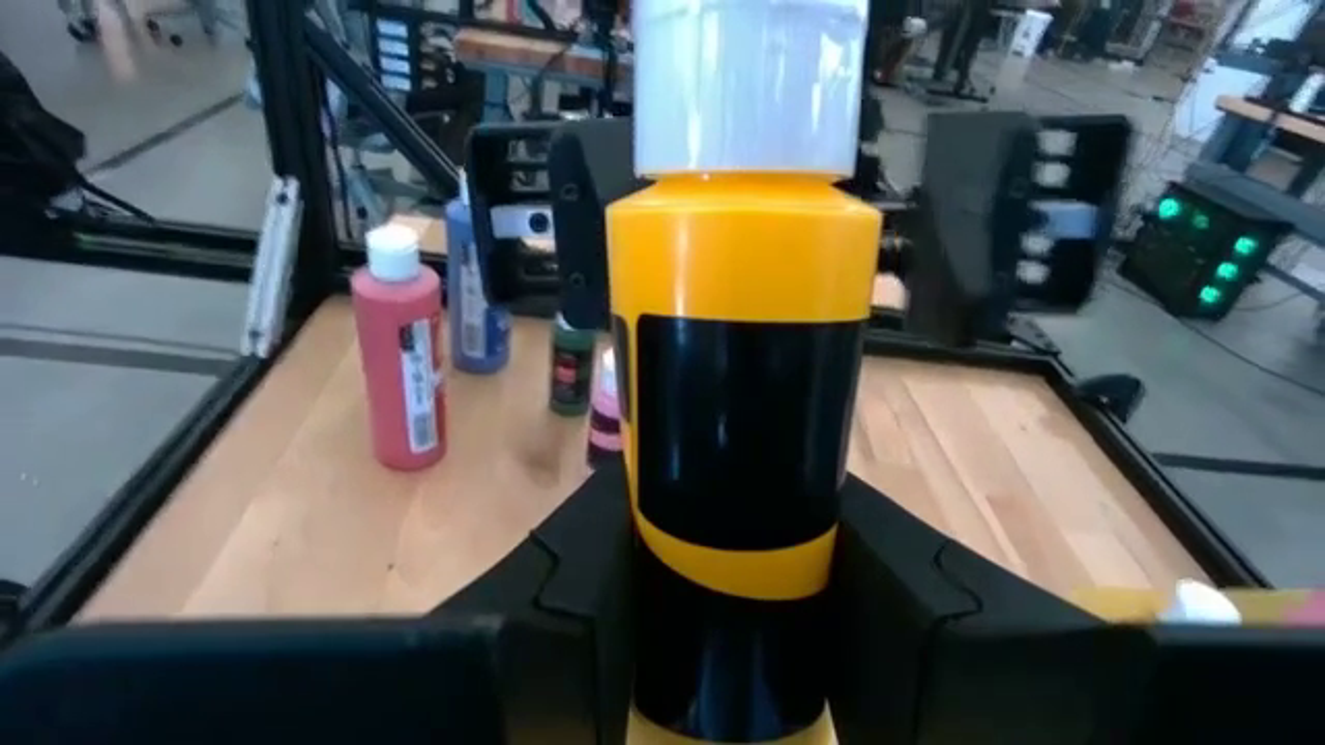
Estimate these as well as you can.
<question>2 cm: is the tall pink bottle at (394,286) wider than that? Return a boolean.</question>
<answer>true</answer>
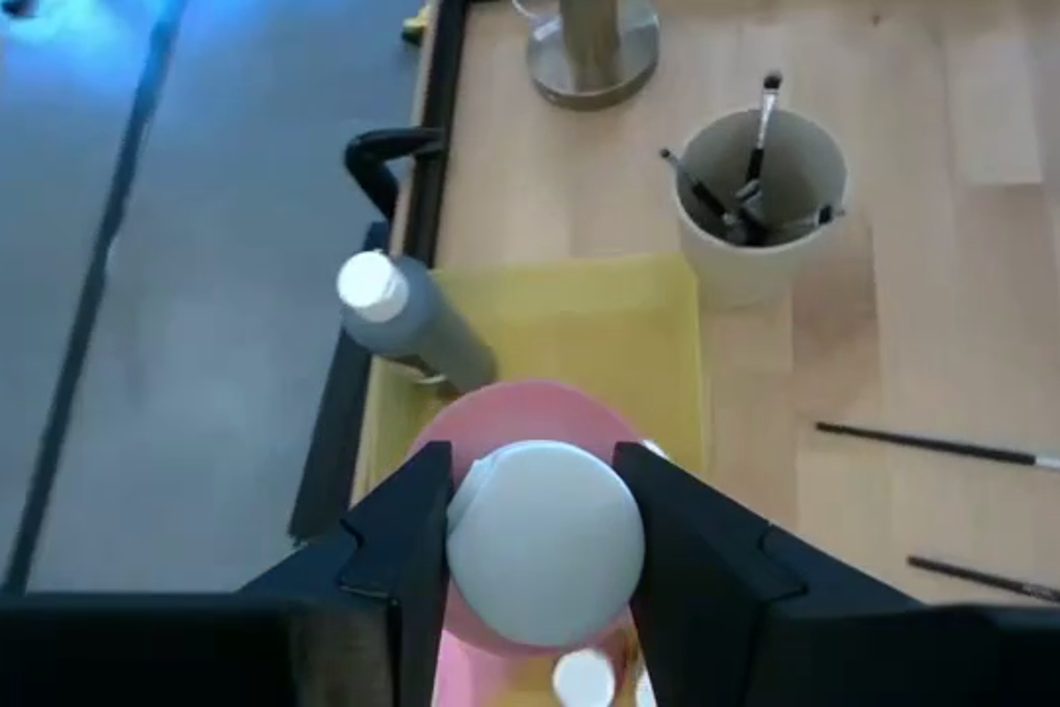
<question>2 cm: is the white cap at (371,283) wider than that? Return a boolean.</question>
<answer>true</answer>
